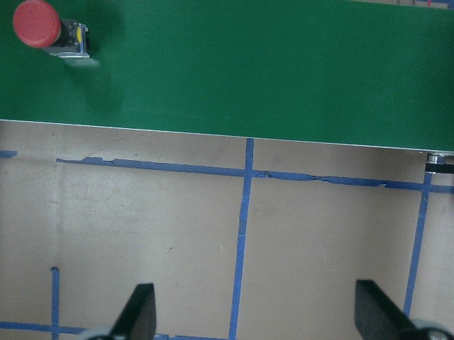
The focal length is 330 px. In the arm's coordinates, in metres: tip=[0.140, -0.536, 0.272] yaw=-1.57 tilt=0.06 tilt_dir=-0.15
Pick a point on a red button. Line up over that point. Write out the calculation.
Red button: at (37, 24)
Spot straight below the gripper: (236, 203)
Gap right in the image ≈ -0.177 m
Gap up in the image ≈ 0.184 m
Image right, in the arm's axes = (cos(yaw), sin(yaw)) = (cos(-1.57), sin(-1.57)) = (0.001, -1.000)
Image up, in the arm's axes = (-sin(yaw), cos(yaw)) = (1.000, 0.001)
Move = gap right × image right + gap up × image up = -0.177 × (0.001, -1.000) + 0.184 × (1.000, 0.001) = (0.184, 0.177) m
Goal = tip + move = (0.140, -0.536) + (0.184, 0.177) = (0.324, -0.359) m
Length of the move = √(0.184² + 0.177²) = 0.255 m
Lined up before the move (within 0.02 m)? 0.255 ≥ 0.02, so no
